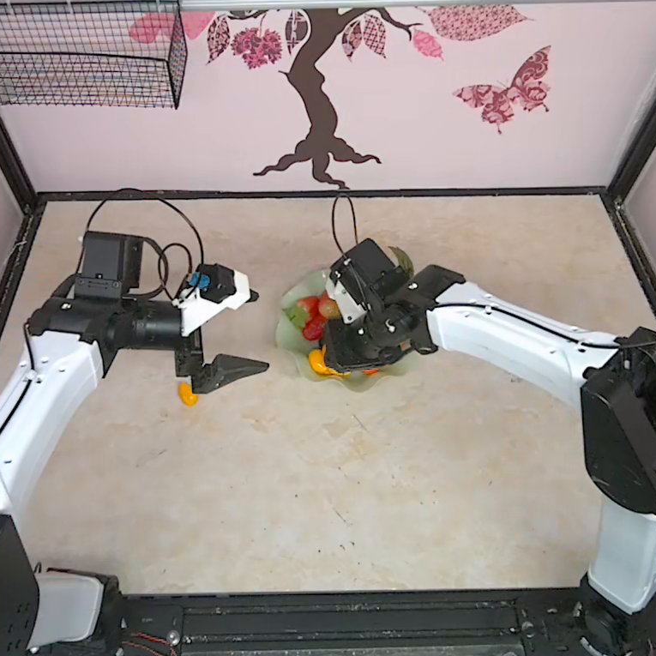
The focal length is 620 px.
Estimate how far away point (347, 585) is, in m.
0.794
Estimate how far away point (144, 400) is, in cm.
95.8
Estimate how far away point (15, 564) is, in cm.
43.3
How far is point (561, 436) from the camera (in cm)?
92.8
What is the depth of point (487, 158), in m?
1.232
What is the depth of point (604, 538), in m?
0.610
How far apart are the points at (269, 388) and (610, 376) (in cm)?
57.0
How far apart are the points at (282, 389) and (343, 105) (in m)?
0.524
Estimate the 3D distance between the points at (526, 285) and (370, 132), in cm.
40.0
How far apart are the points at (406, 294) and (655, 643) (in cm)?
53.5
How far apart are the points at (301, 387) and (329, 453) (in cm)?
11.2
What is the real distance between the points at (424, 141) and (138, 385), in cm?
68.6
